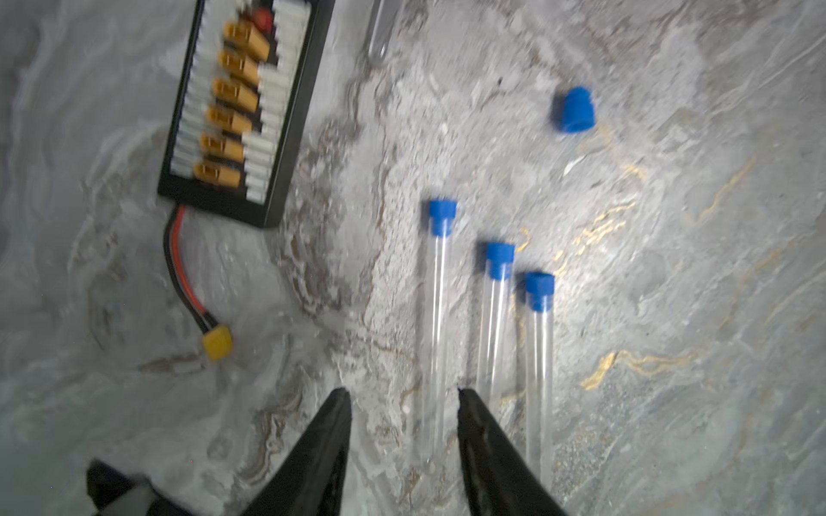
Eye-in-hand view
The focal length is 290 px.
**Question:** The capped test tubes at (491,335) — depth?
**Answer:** 178 mm.

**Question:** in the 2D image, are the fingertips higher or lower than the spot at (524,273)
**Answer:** Lower.

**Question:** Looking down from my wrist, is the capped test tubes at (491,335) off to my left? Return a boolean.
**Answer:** False

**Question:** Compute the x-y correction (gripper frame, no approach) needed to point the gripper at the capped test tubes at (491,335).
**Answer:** Right 52 mm, then down 39 mm.

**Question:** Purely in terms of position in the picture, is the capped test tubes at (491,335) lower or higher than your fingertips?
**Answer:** Higher.

